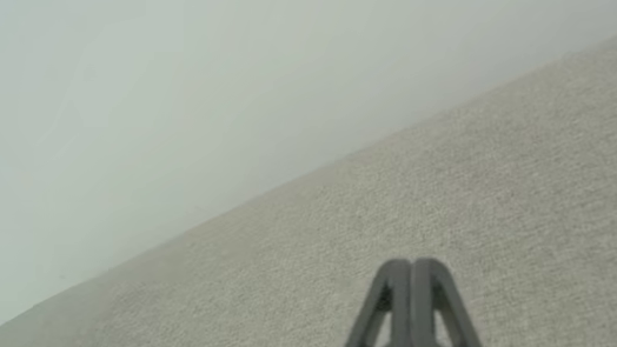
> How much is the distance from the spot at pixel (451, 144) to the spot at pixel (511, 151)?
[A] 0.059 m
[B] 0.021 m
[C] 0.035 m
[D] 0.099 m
[A] 0.059 m
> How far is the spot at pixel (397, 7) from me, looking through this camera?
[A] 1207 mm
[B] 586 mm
[B] 586 mm
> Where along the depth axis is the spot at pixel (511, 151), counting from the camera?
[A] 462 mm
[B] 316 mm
[B] 316 mm
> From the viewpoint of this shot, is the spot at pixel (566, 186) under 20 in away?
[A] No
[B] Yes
[B] Yes
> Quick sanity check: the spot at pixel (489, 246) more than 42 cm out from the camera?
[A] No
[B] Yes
[A] No
